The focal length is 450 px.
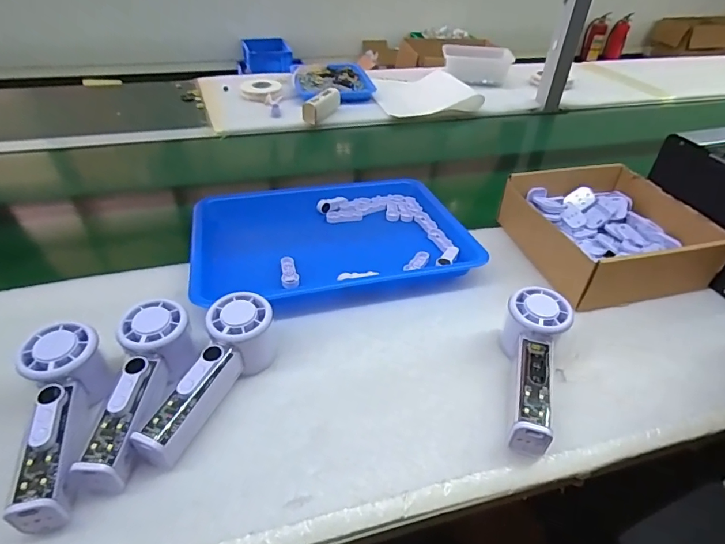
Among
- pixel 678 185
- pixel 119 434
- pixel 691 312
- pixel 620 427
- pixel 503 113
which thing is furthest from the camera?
pixel 503 113

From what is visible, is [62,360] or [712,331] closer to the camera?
[62,360]

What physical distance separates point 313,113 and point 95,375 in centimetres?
64.5

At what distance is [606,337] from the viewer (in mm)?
472

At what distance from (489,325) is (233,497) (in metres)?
0.296

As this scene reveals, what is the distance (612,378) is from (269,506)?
33.3 centimetres

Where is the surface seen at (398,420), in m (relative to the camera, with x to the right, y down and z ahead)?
(0.031, 0.129, 0.389)

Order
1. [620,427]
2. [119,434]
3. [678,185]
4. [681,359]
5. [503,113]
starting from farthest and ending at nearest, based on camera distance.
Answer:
[503,113]
[678,185]
[681,359]
[620,427]
[119,434]

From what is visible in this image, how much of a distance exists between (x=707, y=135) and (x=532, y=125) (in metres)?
0.510

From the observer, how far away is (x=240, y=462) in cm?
35.2

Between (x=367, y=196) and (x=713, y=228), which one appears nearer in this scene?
(x=713, y=228)

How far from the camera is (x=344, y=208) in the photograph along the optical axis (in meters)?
0.649

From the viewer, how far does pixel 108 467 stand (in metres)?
0.313

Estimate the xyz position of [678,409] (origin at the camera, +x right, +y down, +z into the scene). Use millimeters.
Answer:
(287, 125, 407)

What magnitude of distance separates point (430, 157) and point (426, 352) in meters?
0.758

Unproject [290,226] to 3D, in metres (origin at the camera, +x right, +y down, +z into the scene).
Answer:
(-0.099, -0.063, 0.617)

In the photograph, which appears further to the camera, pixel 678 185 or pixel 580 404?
pixel 678 185

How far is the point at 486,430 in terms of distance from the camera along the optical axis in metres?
0.383

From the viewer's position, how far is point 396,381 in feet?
1.386

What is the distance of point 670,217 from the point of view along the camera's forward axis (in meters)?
0.574

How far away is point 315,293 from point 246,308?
87 millimetres

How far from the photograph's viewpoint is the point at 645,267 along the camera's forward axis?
48.1 centimetres

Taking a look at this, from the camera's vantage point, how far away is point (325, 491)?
33.6cm
